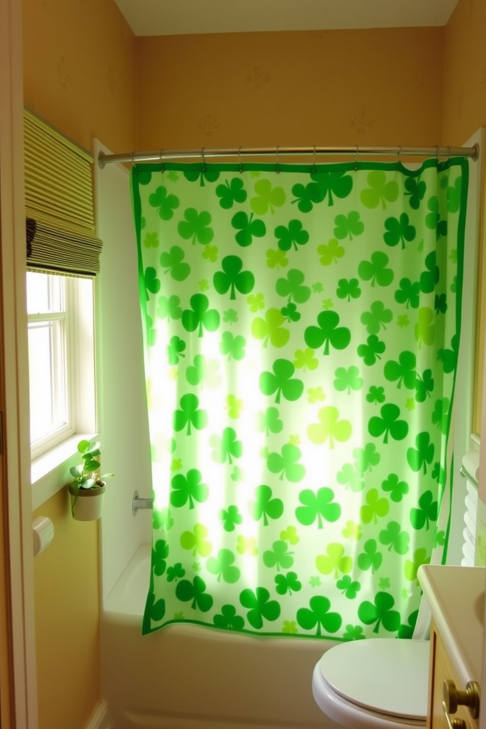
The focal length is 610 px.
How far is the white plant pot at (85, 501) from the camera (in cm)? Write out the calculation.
Edge pixels: (68, 490), (105, 490)
Real size ≈ 11.3 cm
Size in pixels = 105 - 68 = 37 px
Depth = focal length · real size / size in pixels = 610 · 11.3 / 37 = 186.3 cm
